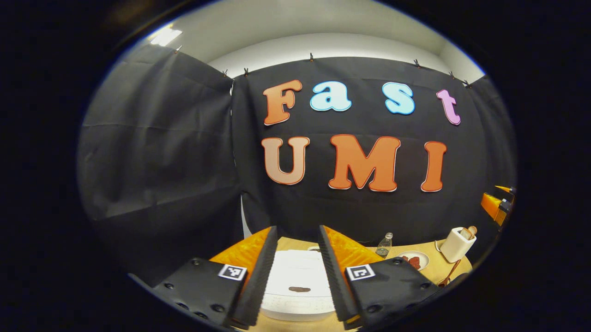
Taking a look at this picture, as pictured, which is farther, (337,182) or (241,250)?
(337,182)

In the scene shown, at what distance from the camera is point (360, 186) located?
647mm

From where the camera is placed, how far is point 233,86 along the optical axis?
983 mm

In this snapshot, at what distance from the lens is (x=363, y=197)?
64.4 cm

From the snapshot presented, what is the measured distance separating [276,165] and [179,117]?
2.161ft

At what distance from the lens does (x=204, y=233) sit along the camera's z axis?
66.9cm

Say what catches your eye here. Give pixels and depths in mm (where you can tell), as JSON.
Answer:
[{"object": "white rice cooker", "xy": [299, 286]}, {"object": "white chopstick holder", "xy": [456, 244]}, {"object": "wooden table", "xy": [429, 272]}, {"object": "small bottle", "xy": [384, 246], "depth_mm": 369}]

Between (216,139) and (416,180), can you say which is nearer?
(416,180)

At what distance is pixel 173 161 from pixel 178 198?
20.6 cm

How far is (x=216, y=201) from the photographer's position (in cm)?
79.6

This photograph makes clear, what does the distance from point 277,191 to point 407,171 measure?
0.724m

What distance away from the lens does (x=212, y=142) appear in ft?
2.688

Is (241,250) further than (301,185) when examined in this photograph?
No

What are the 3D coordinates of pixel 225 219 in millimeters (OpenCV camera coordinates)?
(-468, 404, 855)

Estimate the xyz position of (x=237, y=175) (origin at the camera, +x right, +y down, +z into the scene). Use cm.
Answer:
(-42.4, 7.6, 102.5)

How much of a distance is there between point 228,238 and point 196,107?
1.024m

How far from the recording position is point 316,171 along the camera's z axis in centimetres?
72.6

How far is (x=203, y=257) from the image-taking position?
62.8 cm
